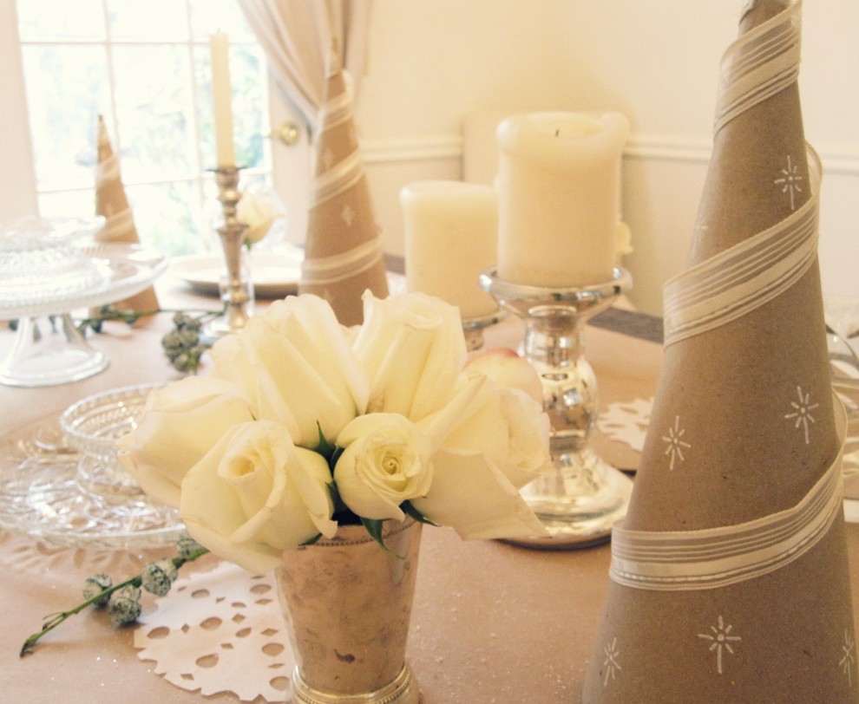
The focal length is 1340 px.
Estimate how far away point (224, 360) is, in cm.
73.1
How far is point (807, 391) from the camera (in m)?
0.69
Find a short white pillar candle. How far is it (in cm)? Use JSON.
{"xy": [560, 197], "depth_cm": 92.4}
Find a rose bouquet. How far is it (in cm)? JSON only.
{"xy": [343, 432], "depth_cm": 70.4}
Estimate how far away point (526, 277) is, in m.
0.95
